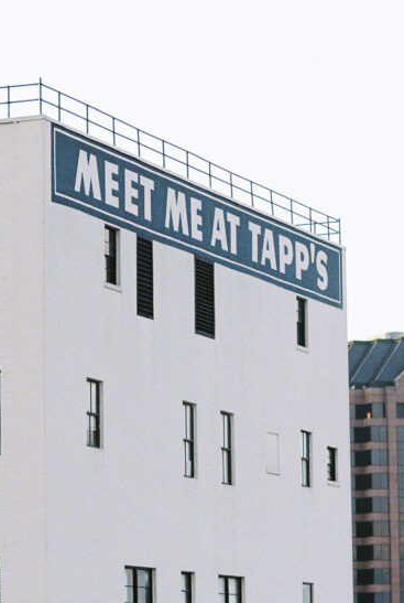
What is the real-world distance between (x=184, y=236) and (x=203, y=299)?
81.7 inches

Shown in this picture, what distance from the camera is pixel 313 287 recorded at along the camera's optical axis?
61813mm

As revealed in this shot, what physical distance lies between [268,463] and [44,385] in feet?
45.3

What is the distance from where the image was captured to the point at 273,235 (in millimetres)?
59462

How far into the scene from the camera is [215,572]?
5302cm

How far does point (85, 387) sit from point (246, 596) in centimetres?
1104

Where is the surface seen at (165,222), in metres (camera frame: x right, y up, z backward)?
(-1.06, 2.31, -52.57)

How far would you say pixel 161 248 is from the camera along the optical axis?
5213 centimetres

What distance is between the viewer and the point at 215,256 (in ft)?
182

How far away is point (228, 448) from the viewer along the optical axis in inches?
2161

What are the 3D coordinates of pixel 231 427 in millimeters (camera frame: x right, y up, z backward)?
(911, -3839, -55090)

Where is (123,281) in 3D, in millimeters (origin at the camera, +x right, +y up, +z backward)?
(-2159, 547, -49795)

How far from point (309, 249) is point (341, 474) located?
785 centimetres

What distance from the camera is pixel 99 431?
4786cm

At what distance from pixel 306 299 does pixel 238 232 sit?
5.23 meters

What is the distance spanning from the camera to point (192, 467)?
52.6 meters

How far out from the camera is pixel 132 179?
50965mm

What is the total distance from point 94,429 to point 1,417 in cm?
319
